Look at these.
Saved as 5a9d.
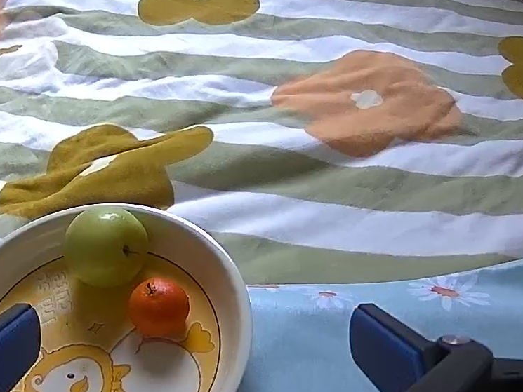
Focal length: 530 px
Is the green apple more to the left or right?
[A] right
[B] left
B
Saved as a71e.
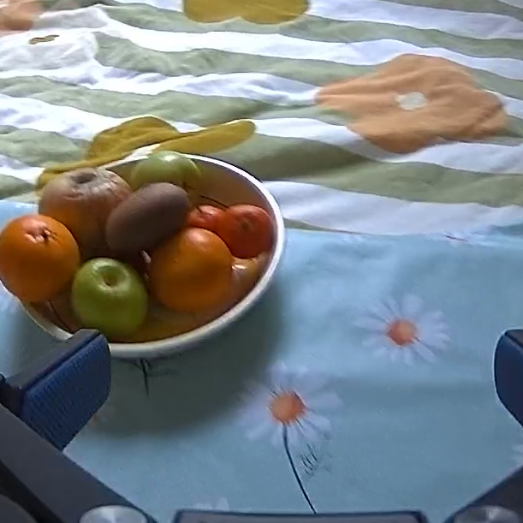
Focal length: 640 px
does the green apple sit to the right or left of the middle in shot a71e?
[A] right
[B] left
B
